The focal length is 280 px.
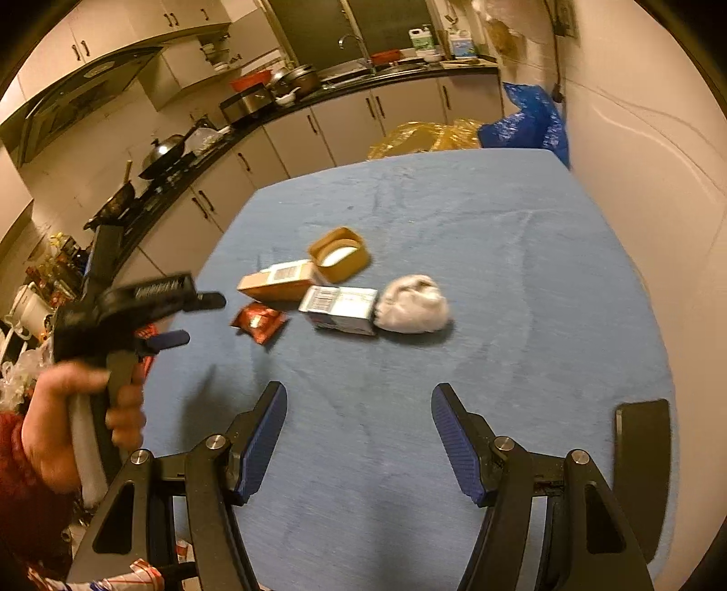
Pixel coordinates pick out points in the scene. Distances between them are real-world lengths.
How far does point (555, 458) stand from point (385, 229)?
35.2 centimetres

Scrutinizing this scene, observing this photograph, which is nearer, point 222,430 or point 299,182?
point 222,430

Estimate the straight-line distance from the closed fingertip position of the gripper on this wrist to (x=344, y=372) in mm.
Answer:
141

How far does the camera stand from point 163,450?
0.27 meters

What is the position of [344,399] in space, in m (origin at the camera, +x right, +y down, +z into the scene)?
(-0.012, 0.080, 0.250)

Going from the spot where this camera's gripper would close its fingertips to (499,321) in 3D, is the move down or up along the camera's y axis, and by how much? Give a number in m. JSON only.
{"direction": "up", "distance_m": 0.029}

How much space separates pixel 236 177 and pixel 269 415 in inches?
60.29

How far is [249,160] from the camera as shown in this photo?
1.34 m

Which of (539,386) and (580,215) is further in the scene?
(580,215)

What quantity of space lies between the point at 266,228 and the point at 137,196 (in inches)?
53.03

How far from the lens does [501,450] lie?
2.80 inches

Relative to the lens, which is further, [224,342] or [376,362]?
[224,342]

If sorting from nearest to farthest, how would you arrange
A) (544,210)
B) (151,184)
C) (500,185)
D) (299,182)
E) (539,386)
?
1. (539,386)
2. (544,210)
3. (500,185)
4. (299,182)
5. (151,184)

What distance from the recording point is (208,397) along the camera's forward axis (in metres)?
0.30

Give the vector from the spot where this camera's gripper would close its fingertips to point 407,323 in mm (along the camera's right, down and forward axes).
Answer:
(43, -27, 115)

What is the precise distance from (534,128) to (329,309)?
2.447 feet

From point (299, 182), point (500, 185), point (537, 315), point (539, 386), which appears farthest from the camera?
point (299, 182)

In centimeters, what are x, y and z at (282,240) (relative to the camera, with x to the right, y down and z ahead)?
(-12.3, -12.0, 44.1)

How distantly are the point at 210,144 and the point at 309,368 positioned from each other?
1725 mm

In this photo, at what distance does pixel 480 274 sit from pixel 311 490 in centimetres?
27.6

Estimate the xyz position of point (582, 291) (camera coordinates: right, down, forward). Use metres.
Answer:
(0.243, -0.024, 0.227)

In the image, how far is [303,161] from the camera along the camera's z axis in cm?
160.6

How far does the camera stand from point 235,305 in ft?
1.25

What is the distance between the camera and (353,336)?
28.9 centimetres

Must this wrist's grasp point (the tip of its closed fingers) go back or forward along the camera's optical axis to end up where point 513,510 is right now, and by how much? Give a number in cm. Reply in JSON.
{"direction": "back", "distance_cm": 8.1}

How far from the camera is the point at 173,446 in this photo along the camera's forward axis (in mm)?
265

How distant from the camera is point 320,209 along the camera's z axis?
46.7cm
